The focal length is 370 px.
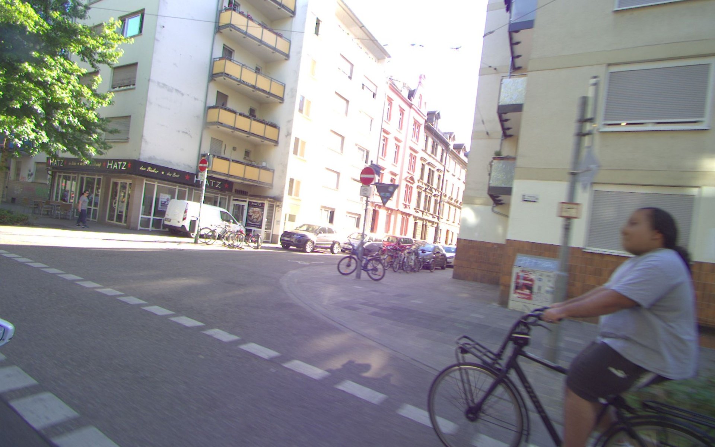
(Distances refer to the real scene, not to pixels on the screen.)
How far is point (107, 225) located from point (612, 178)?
72.2 feet

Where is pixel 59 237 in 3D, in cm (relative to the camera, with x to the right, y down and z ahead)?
(-1065, 12, 1305)

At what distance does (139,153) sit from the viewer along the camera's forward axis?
1871 centimetres

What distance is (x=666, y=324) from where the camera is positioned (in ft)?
6.81

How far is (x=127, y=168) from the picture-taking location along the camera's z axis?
18.4m

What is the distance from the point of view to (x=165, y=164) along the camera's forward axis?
64.9ft

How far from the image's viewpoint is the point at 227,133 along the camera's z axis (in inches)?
890

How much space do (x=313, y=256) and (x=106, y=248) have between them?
9.02m

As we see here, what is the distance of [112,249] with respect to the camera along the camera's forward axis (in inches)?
460

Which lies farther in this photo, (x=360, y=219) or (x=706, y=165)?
(x=360, y=219)

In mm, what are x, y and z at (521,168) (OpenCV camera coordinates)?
(4209, -1619, 9507)

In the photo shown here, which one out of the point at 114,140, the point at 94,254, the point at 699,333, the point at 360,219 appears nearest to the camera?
the point at 699,333

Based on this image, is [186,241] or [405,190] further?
[405,190]

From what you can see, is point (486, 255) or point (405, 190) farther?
point (405, 190)

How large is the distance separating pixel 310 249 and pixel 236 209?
6.87m

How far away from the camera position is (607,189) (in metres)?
8.64

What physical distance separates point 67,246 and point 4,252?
276cm

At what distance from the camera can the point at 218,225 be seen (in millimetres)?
20352

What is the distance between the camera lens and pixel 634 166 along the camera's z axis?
836 centimetres

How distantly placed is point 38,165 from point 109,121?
40.4 feet

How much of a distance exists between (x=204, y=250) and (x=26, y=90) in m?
8.41

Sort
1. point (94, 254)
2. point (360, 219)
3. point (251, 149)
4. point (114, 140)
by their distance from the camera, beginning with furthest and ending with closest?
point (360, 219), point (251, 149), point (114, 140), point (94, 254)

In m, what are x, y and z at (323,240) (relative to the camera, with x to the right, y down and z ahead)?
(-2.14, 0.38, 21.77)
